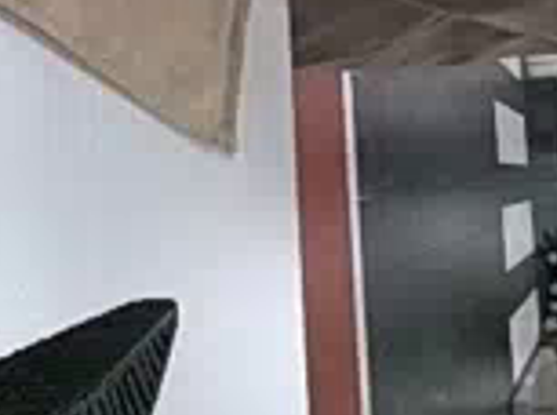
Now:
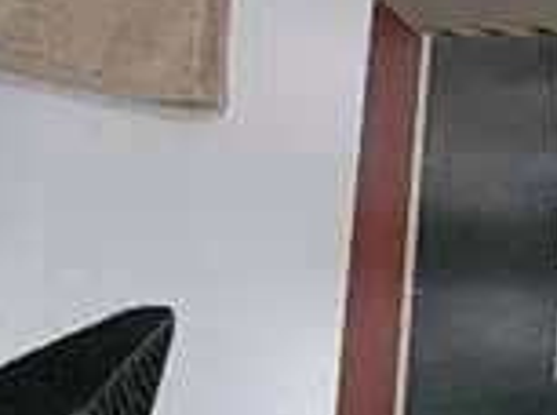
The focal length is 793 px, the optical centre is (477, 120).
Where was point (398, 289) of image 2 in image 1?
[344, 198]
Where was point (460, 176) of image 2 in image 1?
[393, 88]
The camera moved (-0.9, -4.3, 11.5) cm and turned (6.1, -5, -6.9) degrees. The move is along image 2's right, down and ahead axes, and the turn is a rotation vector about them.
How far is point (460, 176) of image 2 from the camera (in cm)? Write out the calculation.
Same point in image 1: (393, 88)
Lens distortion: small
With the camera's turn undone = (393, 88) rotated by (-6.1, 5, 6.9) degrees = (462, 167)
Parallax in y = 167 - 176 = -9 px, too small to triangulate
Depth ≈ 375.1 cm
